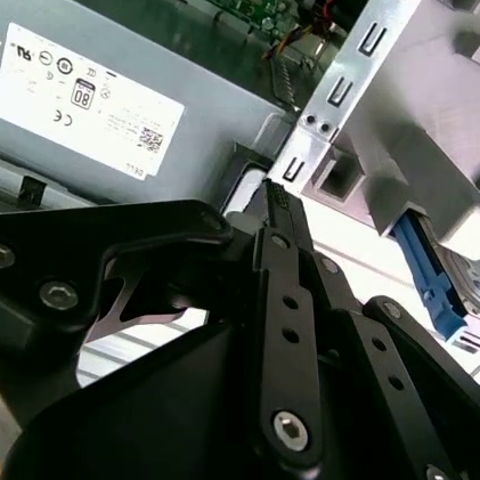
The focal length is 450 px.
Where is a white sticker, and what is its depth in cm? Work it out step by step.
Position in the image: (55, 94)
Opposite edges: (1, 68), (169, 143)
Size in the image = sqrt((169 - 1)^2 + (143 - 68)^2) = 184 px
Real size: about 7.7 cm
Depth = focal length * real size / size in the image = 450 * 7.7 / 184 = 18.8 cm
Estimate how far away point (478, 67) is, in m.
0.324
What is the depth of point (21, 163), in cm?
21.2
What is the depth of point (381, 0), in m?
0.159
